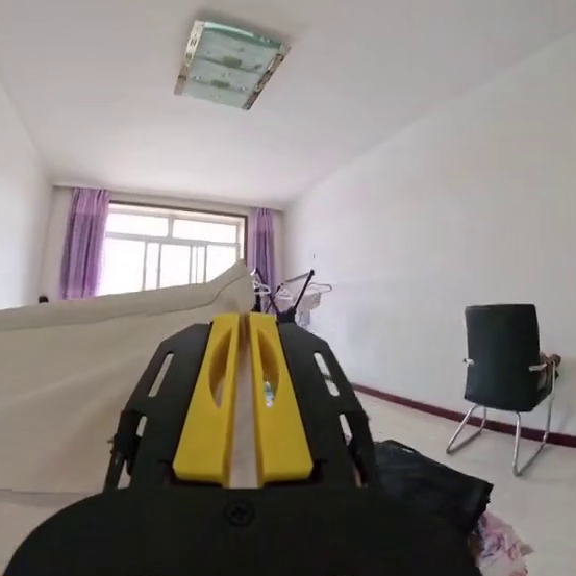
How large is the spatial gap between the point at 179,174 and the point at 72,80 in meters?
2.47

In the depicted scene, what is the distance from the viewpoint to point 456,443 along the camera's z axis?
2.50 m

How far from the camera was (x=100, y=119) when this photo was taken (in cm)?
285.3

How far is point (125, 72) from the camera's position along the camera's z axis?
7.308 feet

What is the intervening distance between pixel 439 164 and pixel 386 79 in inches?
43.98

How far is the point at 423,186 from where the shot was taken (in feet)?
10.85

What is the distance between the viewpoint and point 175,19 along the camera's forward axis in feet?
5.73

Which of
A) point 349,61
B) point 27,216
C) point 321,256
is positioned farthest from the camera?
point 321,256

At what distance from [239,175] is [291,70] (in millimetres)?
2408

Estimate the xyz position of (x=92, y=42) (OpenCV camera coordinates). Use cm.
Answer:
(-170.8, -228.9, 173.1)

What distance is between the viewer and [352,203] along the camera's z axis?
4.43 meters

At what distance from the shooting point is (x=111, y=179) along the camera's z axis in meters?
4.39

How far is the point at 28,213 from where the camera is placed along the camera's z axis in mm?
3218

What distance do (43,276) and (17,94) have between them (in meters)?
3.16

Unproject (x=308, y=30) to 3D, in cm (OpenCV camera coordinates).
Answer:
(27.2, -224.5, 202.6)

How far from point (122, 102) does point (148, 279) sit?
330.5 centimetres

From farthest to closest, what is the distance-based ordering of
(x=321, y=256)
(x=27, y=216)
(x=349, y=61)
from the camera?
1. (x=321, y=256)
2. (x=27, y=216)
3. (x=349, y=61)

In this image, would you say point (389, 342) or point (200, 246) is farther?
point (200, 246)

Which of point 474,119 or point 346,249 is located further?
point 346,249

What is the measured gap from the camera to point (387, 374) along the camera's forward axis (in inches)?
151.22

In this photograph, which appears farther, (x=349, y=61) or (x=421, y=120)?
(x=421, y=120)

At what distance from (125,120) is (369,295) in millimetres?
4044

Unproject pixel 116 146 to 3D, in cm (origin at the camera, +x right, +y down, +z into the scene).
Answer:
(-242.2, -206.1, 348.1)
